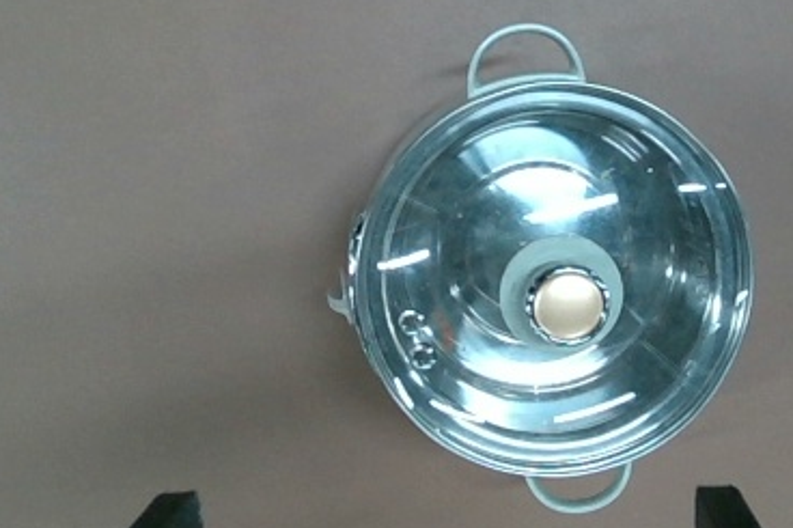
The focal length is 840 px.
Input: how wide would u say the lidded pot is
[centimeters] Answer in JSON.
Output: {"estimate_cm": 24.3}
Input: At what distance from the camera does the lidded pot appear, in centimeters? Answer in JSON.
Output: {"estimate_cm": 45.0}
